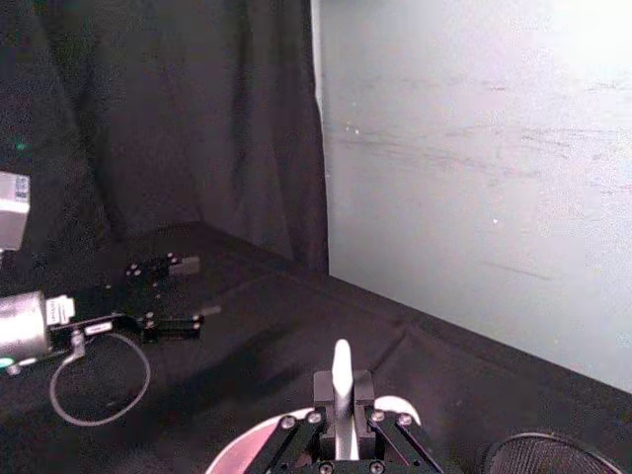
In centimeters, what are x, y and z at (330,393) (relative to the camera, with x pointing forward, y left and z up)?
(14.3, -0.6, -5.7)

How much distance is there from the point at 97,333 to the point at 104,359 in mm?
151

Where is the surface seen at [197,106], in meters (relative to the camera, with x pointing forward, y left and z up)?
(0.812, 0.246, 0.276)

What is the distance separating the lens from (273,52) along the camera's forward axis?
0.823 meters

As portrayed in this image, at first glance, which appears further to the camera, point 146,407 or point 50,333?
point 146,407

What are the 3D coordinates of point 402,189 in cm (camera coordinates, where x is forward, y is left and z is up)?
(84.3, -18.9, 10.5)

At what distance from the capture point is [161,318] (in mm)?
372

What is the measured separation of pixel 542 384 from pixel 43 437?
0.528 metres

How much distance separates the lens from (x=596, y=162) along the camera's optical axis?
1.967 ft

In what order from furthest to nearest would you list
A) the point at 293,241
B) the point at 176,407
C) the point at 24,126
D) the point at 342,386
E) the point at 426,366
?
the point at 293,241 > the point at 24,126 > the point at 426,366 > the point at 176,407 > the point at 342,386

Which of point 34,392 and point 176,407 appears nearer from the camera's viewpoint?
point 176,407

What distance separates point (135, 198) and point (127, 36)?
30.9 centimetres

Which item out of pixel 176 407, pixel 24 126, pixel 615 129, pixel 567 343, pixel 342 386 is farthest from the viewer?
pixel 567 343

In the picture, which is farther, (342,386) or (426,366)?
(426,366)

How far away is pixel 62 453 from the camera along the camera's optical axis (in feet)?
1.248

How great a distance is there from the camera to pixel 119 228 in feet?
2.662

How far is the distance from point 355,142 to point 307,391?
607 millimetres

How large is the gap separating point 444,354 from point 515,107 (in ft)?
1.448

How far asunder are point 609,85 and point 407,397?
0.532 metres

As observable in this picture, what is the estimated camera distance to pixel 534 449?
256 mm

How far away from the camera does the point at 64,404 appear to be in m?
0.427

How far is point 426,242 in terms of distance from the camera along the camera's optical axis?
849mm

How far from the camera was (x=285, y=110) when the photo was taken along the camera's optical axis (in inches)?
34.49
